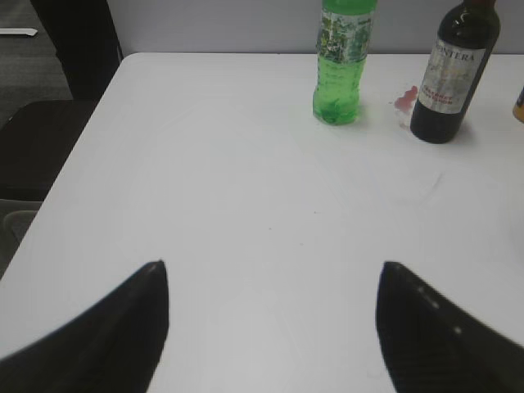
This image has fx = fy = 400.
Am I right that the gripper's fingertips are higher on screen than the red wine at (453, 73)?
no
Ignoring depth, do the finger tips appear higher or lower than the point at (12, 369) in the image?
higher
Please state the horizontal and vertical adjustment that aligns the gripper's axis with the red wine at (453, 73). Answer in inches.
right: 7.7 inches, up: 1.3 inches
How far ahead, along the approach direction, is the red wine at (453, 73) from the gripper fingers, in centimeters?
33.9 centimeters
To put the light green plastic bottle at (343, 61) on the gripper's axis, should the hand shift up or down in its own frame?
up
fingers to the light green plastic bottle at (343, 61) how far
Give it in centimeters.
38.6 centimeters
